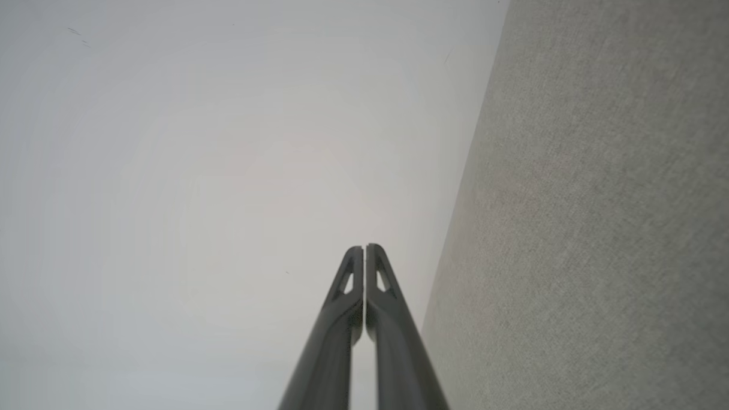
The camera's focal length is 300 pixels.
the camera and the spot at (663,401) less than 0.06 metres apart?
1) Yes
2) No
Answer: 2) No
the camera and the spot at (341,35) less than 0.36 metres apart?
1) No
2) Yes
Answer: 1) No
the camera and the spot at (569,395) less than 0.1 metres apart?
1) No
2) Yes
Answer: 1) No
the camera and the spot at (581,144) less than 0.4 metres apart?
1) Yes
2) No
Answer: 1) Yes
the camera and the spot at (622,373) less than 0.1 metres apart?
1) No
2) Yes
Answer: 1) No
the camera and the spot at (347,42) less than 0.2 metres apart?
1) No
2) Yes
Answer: 1) No
